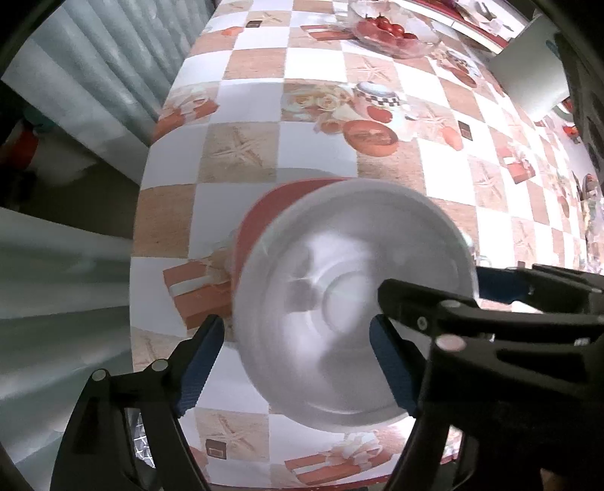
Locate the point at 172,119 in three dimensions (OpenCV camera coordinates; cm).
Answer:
(-12.1, -13.3, 17.1)

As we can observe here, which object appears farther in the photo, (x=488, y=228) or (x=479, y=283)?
(x=488, y=228)

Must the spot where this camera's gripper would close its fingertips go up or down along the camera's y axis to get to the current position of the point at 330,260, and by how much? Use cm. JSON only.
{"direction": "up", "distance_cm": 3.3}

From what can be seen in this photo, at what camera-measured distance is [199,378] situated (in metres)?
0.077

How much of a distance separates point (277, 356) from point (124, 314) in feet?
2.128

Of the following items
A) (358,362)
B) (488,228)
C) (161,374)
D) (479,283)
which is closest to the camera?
(161,374)

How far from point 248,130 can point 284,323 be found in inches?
6.17

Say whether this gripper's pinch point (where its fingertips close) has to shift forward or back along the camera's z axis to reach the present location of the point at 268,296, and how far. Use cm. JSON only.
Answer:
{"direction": "back", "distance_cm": 2.7}

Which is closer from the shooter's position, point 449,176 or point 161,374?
point 161,374

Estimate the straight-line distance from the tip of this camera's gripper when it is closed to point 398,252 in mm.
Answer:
73

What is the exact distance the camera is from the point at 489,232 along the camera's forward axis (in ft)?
0.566

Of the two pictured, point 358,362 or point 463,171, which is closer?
point 358,362

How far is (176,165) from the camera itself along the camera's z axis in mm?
168

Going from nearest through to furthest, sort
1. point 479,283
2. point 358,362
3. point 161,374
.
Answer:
point 161,374, point 479,283, point 358,362

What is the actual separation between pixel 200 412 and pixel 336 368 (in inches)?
4.96

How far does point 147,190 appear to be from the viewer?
0.166 meters

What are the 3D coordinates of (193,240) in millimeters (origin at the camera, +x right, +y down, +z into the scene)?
(-79, -13, 163)

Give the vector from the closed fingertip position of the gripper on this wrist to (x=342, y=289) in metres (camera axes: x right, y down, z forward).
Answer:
(0.028, -0.015, 0.010)

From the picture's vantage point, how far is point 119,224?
2.296 feet

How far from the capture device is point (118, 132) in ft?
1.294

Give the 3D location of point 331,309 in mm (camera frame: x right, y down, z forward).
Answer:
(21, 32, 140)

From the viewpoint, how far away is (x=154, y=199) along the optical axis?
0.541 feet

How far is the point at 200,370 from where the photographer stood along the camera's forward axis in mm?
80

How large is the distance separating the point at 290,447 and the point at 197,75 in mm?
377

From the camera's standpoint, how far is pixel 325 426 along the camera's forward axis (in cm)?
9.0

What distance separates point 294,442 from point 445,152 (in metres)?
0.301

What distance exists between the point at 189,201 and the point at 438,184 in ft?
0.702
